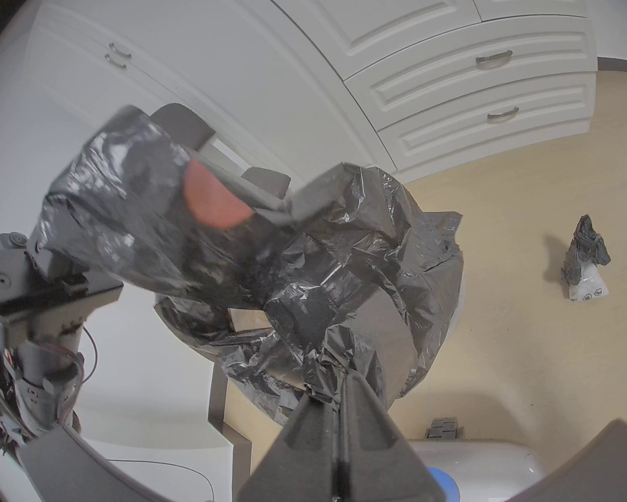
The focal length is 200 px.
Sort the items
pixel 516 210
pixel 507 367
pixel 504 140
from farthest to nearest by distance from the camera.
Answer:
pixel 504 140, pixel 516 210, pixel 507 367

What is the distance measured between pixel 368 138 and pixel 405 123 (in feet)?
0.41

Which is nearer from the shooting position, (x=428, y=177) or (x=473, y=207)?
(x=473, y=207)

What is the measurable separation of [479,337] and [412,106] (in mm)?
640

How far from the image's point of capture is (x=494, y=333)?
0.34 m

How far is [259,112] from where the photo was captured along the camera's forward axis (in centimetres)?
55.5

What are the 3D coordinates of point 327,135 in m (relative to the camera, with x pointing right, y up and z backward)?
(0.038, 0.372, -0.607)

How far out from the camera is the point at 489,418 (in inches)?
9.83

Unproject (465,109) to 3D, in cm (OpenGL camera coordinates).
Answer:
(42.4, 42.4, -42.2)

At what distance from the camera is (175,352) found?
31.23 inches

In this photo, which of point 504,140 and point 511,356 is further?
point 504,140

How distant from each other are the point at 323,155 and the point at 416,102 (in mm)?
344

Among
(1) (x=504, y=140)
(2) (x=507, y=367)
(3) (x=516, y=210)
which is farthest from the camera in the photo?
(1) (x=504, y=140)

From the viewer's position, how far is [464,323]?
0.40 m

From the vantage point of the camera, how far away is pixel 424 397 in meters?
0.37

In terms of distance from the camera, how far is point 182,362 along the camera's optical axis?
800mm

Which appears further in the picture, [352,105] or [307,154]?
[307,154]

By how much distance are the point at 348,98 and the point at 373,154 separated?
0.688ft

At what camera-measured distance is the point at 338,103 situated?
508 mm

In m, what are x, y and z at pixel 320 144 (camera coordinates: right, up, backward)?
(0.019, 0.356, -0.640)

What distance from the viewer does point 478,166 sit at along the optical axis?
0.54 meters

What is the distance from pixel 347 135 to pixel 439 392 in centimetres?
77.2

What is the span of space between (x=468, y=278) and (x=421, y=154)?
1.429ft
